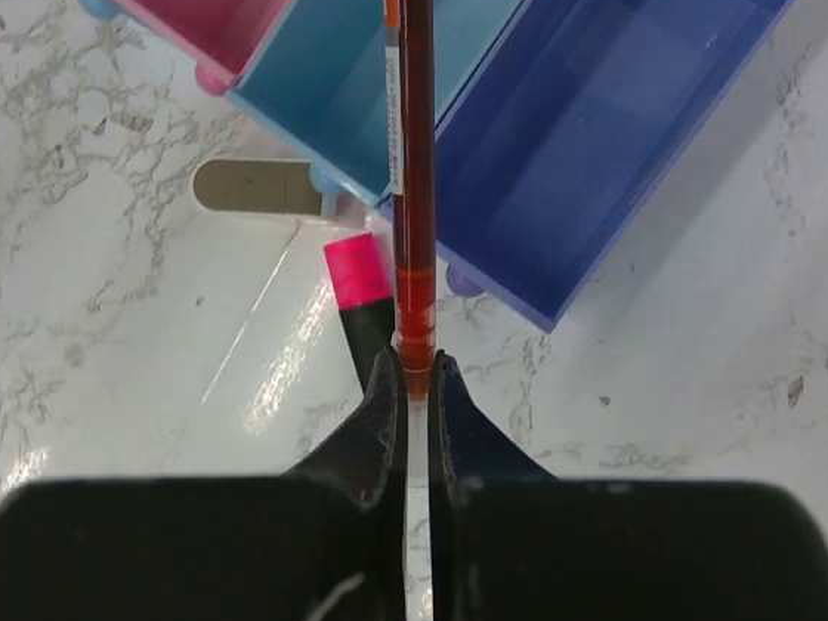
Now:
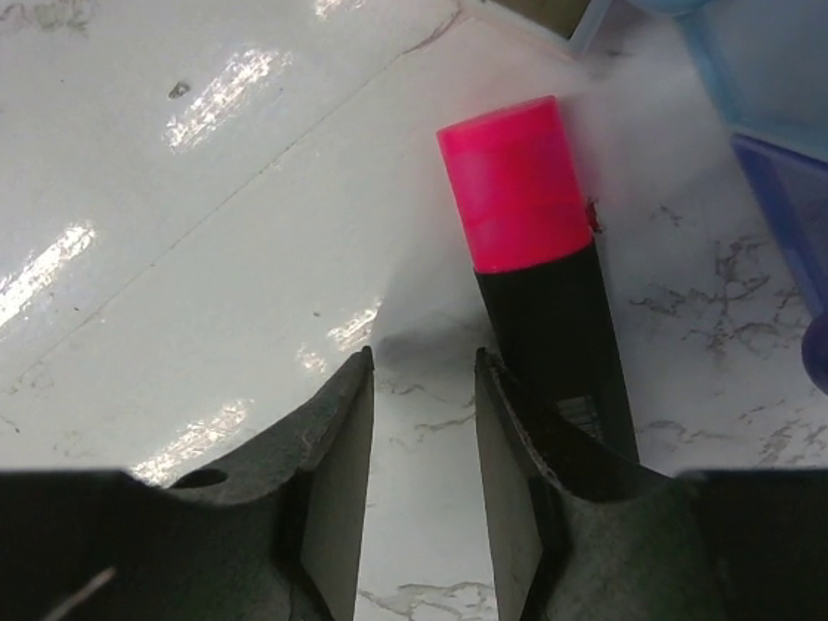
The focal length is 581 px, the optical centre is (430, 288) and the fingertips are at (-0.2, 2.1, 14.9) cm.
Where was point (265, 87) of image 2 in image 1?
[236, 282]
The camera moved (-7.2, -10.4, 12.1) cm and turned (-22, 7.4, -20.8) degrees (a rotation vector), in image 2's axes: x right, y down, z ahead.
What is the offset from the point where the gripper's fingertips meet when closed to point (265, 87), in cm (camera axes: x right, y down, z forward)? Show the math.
Match in image 1: (236, 282)
Lens distortion: small
Corrected for the turn = (236, 282) rotated by (22, -7.4, 20.8) degrees = (184, -56)
Shift in y = -56 - 87 = -143 px
Pixels from centre = -56 - 288 = -344 px
Depth = (focal length · move down - pixels from centre · move ahead) / shift = (581 · (-10.4) - (-344) · 12.1) / (-143) = (-6042.4 - (-4162.4)) / (-143) = -1880 / (-143) = 13.1 cm
Right of the camera = (x - centre x) · depth / focal length = (265 - 430) · 13.1 / 581 = -3.7 cm
Down from the camera = (y - centre y) · depth / focal length = (87 - 288) · 13.1 / 581 = -4.5 cm
Offset = (right, down, depth) - fingertips = (-3.7, -4.5, 13.1) - (-0.2, 2.1, 14.9) = (-3.5, -6.6, -1.8) cm
Is that point where the fingertips would close? no
